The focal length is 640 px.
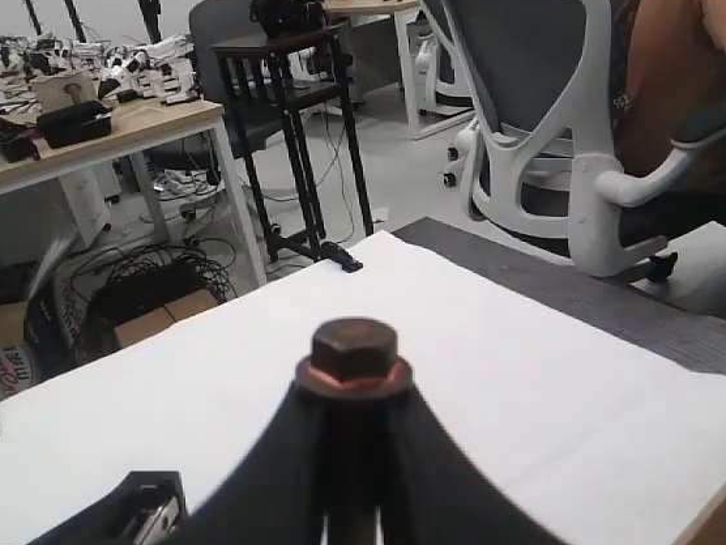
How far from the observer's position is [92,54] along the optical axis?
8.471ft

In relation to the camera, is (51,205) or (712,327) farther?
(51,205)

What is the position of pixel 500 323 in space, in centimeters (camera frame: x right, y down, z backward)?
(12.8, 4.7, -60.3)

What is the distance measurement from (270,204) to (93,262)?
2.617 ft

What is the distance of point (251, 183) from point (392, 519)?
93.86 inches

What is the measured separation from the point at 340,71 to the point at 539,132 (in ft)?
2.996

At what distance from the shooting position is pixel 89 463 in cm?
52.7

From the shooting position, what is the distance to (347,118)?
2155 millimetres

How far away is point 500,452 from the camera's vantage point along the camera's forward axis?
461 mm

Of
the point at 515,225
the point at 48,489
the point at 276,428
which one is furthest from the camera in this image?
the point at 515,225

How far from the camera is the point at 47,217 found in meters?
2.611

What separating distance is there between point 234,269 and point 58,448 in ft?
5.961

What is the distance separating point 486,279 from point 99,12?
3.956 m

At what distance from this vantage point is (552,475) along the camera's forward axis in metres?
0.436

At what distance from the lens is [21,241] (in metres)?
2.616

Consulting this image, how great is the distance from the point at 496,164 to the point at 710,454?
3.732 ft

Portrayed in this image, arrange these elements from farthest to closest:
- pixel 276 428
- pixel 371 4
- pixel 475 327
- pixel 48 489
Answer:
pixel 371 4
pixel 475 327
pixel 48 489
pixel 276 428

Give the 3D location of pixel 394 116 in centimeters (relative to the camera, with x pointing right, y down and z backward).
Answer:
(19.8, -96.3, -395.7)

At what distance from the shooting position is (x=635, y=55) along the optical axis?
4.341 ft

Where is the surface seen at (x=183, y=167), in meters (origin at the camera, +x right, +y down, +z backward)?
(-0.745, -0.434, -2.650)

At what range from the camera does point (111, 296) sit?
2012 mm

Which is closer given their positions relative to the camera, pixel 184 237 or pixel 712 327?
pixel 712 327

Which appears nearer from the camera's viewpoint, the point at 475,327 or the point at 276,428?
the point at 276,428
